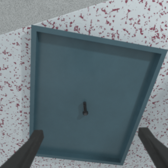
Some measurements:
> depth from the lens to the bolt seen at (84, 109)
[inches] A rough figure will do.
Approximately 9 inches.
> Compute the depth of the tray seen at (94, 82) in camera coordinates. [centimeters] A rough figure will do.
Depth: 21 centimeters.
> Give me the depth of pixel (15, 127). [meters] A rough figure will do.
0.24 meters, roughly.
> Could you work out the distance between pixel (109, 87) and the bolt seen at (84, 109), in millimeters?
59 millimeters
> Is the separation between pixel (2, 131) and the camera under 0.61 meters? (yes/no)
yes
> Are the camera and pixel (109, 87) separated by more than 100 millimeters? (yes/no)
yes
